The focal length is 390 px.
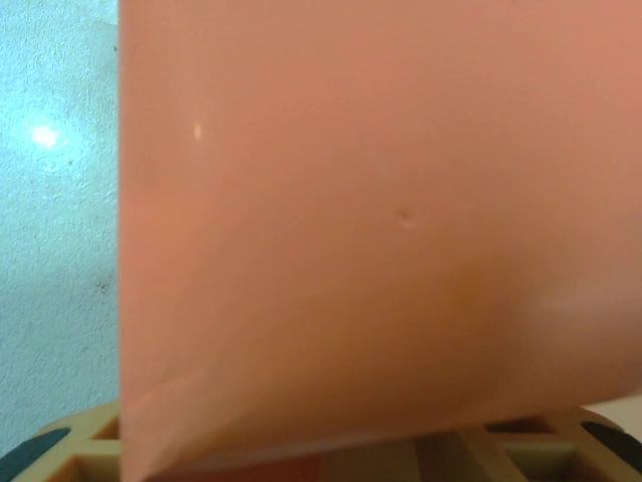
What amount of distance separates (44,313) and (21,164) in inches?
1.96

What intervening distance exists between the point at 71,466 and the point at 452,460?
0.194 feet

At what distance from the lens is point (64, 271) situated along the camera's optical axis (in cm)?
11.0

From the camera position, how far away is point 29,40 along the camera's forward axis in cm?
13.6

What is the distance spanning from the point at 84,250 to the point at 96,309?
0.060ft

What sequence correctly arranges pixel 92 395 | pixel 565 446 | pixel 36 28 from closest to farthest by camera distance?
1. pixel 565 446
2. pixel 92 395
3. pixel 36 28

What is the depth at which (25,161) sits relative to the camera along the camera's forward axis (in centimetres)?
12.2

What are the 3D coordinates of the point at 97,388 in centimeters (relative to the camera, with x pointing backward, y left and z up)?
(-10.1, 5.7, -3.9)

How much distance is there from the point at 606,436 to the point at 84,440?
3.23 inches

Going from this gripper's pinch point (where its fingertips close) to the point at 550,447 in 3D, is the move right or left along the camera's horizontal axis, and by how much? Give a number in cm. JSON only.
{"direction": "right", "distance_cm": 3.4}

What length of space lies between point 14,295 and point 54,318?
15 mm

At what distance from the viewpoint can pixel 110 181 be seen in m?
0.118

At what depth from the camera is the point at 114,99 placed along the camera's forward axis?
126mm

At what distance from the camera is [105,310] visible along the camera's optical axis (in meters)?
0.106

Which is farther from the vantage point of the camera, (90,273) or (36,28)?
(36,28)

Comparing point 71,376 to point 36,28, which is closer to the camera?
point 71,376

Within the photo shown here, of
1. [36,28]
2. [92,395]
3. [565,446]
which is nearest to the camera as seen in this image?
[565,446]

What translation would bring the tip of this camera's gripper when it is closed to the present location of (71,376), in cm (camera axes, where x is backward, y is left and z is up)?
(-0.8, 6.5, -0.2)

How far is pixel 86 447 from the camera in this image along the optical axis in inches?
2.38

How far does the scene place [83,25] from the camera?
13.7cm

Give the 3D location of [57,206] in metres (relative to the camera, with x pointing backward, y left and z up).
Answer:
(-0.117, 0.078, 0.010)

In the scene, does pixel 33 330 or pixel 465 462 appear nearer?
pixel 465 462

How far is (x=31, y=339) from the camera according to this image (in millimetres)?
105

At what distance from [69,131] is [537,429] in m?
0.146

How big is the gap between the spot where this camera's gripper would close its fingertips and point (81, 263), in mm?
75

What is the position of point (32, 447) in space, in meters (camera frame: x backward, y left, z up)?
(-0.061, 0.045, -0.033)

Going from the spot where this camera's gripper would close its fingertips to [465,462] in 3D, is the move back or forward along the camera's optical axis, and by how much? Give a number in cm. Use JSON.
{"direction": "back", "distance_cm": 3.5}
